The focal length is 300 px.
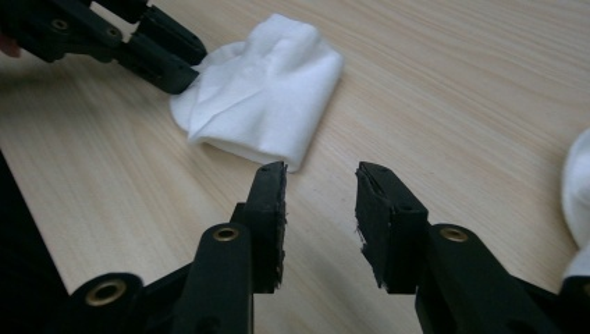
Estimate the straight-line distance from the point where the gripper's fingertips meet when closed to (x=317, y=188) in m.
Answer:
0.042

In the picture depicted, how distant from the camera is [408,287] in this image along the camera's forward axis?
0.075m

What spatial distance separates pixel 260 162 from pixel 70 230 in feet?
0.329

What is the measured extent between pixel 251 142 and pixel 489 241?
12.2cm

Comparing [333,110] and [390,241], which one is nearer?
[390,241]

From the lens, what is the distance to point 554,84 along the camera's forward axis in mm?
182

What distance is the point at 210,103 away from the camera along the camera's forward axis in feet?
0.569

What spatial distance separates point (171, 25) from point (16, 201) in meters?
0.144

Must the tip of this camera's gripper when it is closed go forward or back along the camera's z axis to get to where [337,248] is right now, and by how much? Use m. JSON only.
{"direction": "forward", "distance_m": 0.025}

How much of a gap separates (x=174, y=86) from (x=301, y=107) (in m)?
0.079

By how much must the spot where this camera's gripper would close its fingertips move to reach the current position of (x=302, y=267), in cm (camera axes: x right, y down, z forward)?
(-0.5, 3.8, 2.1)

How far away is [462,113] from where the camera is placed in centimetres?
17.4

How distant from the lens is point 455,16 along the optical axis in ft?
0.732

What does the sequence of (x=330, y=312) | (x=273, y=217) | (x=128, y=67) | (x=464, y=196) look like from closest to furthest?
(x=273, y=217) → (x=330, y=312) → (x=464, y=196) → (x=128, y=67)

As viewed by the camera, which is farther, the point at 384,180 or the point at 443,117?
the point at 443,117

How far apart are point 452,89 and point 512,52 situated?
58mm

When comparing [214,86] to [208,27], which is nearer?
[214,86]

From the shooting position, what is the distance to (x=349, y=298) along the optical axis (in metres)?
0.126

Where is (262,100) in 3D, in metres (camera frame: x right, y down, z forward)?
(-0.018, -0.036, 0.165)

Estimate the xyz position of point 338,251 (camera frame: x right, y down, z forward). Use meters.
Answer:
(0.020, 0.038, 0.137)

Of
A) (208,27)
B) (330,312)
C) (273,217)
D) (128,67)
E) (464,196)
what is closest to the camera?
(273,217)

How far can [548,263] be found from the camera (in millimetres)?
128

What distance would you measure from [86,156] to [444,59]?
230 millimetres

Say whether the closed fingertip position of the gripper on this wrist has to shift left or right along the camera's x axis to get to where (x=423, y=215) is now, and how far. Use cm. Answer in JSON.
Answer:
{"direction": "right", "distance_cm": 2.1}

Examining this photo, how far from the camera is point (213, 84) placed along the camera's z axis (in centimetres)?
18.3

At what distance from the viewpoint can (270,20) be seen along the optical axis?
185 mm

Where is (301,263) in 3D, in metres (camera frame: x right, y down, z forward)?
(0.003, 0.043, 0.135)
